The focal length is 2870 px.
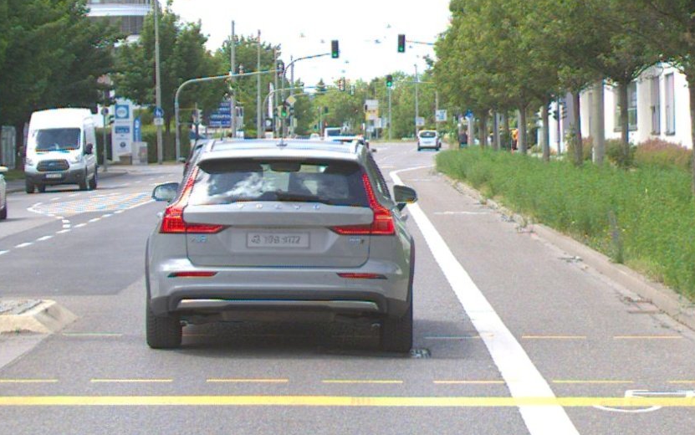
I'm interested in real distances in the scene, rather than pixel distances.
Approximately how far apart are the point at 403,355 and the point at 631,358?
1.59 m

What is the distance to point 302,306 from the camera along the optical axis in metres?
18.7

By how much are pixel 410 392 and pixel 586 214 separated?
22615 millimetres

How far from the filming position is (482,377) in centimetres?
1805

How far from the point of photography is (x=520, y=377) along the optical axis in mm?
18022

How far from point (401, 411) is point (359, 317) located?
8.76ft

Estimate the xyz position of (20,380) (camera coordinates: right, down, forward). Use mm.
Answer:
(-2023, 997, 17764)

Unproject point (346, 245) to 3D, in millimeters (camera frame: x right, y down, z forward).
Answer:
(-7, 182, 18677)

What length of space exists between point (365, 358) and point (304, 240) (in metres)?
1.05

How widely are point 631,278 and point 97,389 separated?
1373cm

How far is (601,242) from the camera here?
123 feet

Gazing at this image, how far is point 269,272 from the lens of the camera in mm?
18649

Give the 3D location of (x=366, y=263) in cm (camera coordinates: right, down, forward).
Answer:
(12, 30, 1868)

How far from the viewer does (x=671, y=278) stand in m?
27.5

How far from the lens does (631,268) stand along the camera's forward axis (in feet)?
101

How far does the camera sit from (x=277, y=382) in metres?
17.7

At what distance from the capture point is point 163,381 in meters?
18.0
